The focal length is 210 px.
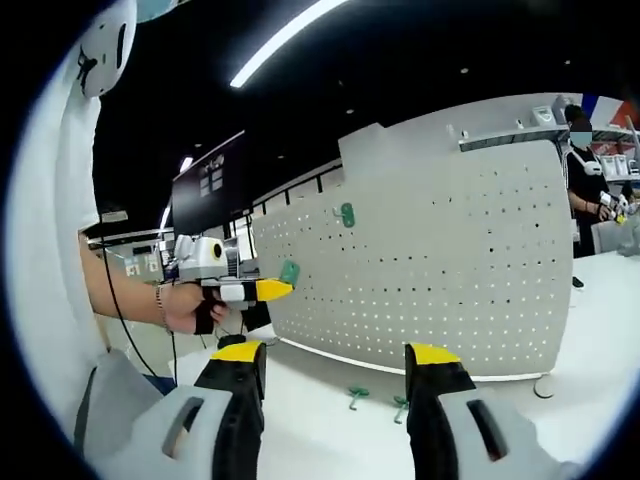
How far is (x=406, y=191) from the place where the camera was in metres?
0.31

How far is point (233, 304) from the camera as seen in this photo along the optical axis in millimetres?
271

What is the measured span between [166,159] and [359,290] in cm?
371.0

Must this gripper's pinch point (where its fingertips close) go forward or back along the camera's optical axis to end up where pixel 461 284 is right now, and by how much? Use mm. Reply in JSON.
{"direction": "forward", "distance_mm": 139}

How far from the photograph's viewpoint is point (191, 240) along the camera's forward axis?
0.904 feet

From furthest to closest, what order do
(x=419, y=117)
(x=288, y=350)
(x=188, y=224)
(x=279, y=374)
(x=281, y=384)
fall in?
(x=419, y=117) → (x=188, y=224) → (x=288, y=350) → (x=279, y=374) → (x=281, y=384)

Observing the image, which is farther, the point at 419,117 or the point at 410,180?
the point at 419,117

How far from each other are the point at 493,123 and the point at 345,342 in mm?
2877

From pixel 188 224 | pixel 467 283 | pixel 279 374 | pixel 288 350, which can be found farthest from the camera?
pixel 188 224

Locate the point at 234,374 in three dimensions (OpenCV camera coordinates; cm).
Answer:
(-4.1, 5.4, 7.0)

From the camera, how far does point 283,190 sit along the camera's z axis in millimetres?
4345

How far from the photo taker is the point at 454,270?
0.27m

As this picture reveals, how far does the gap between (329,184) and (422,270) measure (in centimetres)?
370.4

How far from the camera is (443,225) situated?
277 millimetres

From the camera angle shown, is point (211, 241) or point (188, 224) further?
point (188, 224)

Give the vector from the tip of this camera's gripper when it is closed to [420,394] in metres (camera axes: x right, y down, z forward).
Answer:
(0.024, 0.003, -0.065)

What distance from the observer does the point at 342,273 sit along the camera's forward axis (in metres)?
0.41

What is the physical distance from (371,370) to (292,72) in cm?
269.6

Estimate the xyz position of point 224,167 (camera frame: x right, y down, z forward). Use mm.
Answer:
(-443, -324, 751)

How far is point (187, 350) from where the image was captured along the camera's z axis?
0.56 meters

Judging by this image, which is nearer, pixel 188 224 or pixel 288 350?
pixel 288 350

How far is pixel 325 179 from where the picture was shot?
3.87 m

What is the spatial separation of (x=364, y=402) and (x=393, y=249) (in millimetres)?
269

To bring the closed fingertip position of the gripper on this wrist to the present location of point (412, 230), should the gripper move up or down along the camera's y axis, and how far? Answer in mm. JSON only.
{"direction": "up", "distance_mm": 79}

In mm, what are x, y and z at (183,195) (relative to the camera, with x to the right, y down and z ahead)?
(-761, -258, 870)

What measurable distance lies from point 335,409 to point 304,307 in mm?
260

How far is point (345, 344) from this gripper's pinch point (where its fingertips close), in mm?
339
